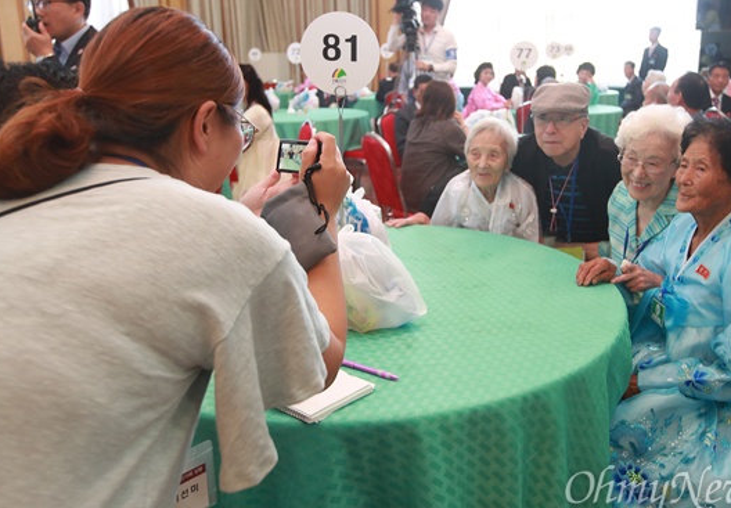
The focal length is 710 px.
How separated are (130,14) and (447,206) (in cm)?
197

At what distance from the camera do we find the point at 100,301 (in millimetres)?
697

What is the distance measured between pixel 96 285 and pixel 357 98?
7.88 m

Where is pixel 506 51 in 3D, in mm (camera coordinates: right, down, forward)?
(2201, -3165, 10968)

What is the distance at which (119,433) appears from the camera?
2.39ft

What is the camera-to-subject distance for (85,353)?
2.27 feet

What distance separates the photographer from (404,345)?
4.98ft

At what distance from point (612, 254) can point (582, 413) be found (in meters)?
1.12

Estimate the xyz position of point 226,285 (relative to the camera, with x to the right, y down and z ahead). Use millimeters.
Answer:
(-147, 34, 752)

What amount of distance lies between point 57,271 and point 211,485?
2.09 ft

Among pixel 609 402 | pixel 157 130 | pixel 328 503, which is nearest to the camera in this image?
pixel 157 130

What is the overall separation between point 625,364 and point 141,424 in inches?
45.3

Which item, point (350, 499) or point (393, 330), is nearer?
point (350, 499)

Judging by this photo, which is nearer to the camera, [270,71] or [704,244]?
[704,244]

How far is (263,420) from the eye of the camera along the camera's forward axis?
803 millimetres

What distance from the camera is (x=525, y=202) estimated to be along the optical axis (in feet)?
8.45

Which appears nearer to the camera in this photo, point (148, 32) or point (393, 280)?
point (148, 32)

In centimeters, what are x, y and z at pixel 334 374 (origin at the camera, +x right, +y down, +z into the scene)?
(-4, 16, 96)

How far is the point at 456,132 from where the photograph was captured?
4036mm

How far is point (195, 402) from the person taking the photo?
2.73ft

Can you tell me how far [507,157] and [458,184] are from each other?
8.6 inches

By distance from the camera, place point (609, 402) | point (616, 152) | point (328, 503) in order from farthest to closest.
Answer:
point (616, 152), point (609, 402), point (328, 503)

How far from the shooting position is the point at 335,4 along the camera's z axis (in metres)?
11.0
